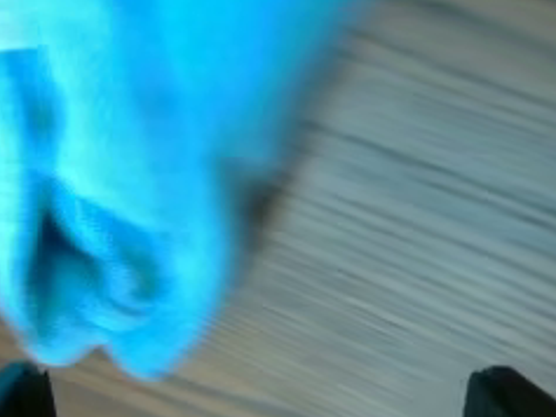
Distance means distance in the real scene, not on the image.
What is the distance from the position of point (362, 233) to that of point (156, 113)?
0.174 ft

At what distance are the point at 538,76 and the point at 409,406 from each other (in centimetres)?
9.5

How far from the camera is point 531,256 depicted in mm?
159

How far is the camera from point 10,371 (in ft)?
0.29

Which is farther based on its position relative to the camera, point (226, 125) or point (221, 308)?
point (221, 308)

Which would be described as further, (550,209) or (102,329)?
(102,329)

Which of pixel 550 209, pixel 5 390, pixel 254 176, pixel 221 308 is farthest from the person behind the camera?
pixel 221 308

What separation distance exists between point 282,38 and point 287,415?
11.2 cm

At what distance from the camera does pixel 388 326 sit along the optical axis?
185mm

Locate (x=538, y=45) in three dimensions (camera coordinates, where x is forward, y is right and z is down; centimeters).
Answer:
(13.5, 4.6, -2.9)

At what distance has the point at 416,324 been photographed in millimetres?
182

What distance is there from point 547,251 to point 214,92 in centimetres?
7.6

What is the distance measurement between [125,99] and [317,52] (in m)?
0.04

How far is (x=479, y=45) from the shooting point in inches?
5.45

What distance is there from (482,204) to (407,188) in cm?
1.6

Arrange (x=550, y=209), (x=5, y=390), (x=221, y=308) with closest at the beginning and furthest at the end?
(x=5, y=390)
(x=550, y=209)
(x=221, y=308)

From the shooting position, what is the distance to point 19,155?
17.3 cm

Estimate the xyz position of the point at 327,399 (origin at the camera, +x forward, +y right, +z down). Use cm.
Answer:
(20.8, 1.3, 5.0)

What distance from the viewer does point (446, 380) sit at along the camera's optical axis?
18.7cm

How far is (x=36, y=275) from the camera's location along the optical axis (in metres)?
0.19

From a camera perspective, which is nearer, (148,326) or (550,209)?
(550,209)

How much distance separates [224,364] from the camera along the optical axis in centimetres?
21.7

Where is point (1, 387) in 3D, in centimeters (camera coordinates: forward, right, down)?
(8.4, -3.0, 1.9)
